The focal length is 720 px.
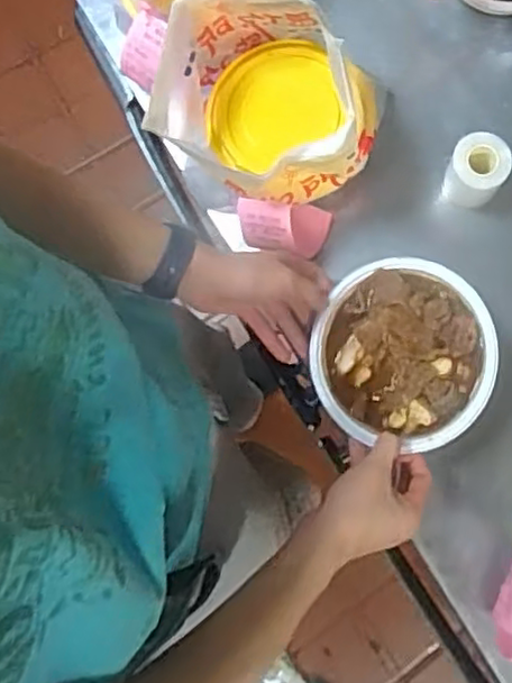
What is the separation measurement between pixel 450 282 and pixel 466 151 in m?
0.129

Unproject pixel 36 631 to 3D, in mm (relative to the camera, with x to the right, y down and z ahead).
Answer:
(-97, 127, 400)

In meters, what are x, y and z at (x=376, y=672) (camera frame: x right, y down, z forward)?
(0.237, 0.578, 1.475)

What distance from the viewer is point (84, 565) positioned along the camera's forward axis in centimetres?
40.5

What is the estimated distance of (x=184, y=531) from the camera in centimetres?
59.5

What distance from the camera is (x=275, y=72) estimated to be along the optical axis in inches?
27.87

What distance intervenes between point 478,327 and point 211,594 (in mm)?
314

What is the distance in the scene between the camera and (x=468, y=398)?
67.0 cm

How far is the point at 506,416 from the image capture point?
73.9 centimetres

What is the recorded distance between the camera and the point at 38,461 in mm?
420

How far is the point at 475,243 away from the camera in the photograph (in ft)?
2.474

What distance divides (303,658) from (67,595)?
3.908ft

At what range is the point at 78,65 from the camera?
178.1cm

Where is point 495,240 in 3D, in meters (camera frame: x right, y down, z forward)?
(0.262, -0.109, 0.755)

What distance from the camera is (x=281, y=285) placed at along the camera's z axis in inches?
24.69

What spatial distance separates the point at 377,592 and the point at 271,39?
1097 mm
